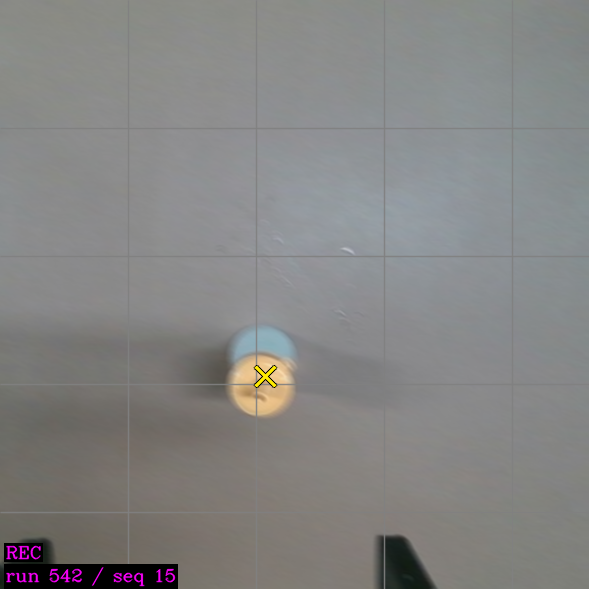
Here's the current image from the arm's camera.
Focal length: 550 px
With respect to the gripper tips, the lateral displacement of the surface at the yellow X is 23 millimeters right.
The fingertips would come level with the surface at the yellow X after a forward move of 300 millimeters.
